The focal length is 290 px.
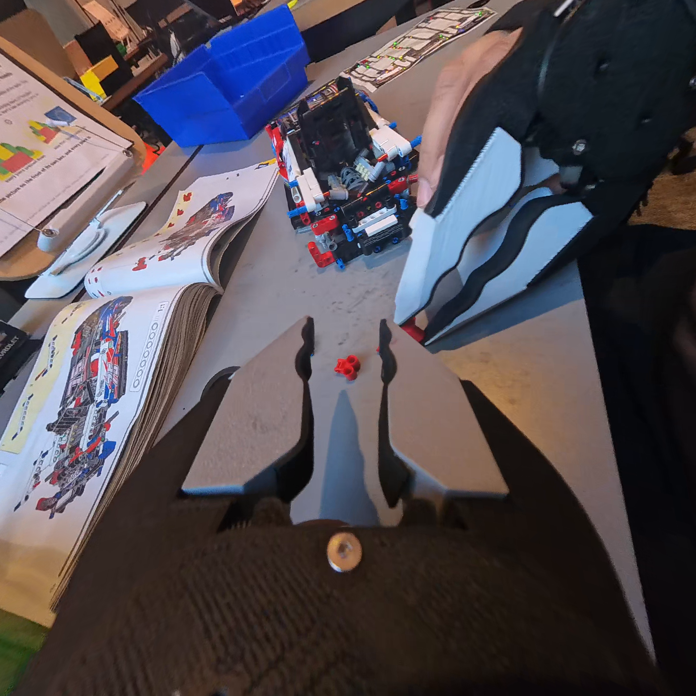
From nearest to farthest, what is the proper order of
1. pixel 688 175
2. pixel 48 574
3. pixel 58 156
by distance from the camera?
pixel 48 574 → pixel 58 156 → pixel 688 175

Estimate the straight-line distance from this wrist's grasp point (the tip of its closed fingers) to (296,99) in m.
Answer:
0.605

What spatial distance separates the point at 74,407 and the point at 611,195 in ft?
1.305

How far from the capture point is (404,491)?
7.2cm

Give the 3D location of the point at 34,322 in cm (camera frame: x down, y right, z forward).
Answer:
(-3.8, -46.9, 43.6)

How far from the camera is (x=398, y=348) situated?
108 mm

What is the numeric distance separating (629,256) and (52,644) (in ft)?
1.242

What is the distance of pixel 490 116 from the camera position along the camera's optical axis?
116 mm

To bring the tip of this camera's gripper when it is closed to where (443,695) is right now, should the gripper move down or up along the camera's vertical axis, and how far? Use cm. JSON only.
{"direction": "down", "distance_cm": 5.9}

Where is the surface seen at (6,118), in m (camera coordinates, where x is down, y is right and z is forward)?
(-0.305, -0.453, 0.388)

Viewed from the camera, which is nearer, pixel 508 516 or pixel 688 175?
pixel 508 516

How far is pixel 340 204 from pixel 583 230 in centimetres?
18.1

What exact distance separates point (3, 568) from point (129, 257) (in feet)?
0.960

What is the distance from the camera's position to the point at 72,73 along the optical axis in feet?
4.870

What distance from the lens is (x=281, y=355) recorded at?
0.104 m

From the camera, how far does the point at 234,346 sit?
25.1 centimetres

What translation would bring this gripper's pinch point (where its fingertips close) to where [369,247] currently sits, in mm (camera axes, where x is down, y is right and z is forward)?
(-65, 18, 80)

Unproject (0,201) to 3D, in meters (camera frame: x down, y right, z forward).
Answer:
(-0.179, -0.425, 0.357)

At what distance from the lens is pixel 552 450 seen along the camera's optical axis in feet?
0.443

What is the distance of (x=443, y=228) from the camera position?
0.138 m

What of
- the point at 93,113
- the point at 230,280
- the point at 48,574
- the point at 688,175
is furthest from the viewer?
the point at 688,175

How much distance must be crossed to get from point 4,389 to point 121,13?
7268mm

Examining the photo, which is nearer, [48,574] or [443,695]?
[443,695]

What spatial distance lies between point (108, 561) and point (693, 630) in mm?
271

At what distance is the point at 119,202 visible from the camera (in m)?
0.610

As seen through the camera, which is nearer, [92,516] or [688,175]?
[92,516]

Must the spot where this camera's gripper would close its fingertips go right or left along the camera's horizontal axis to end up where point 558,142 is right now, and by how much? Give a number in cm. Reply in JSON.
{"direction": "right", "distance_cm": 8.9}
